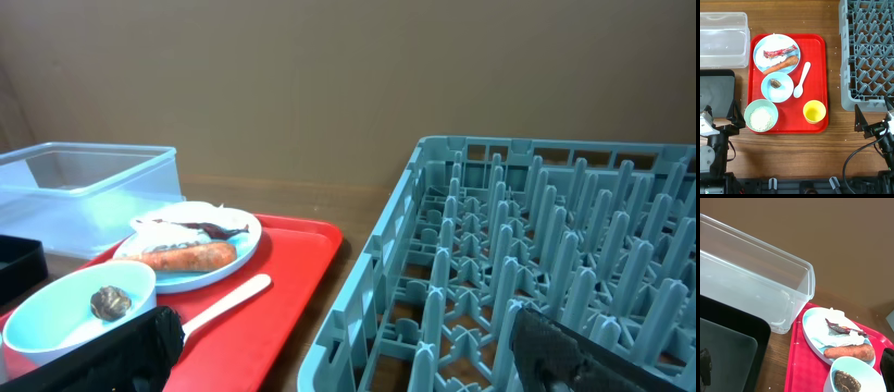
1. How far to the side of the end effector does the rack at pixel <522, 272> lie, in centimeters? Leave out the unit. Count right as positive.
18.2
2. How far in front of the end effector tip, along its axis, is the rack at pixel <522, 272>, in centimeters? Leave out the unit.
22.6
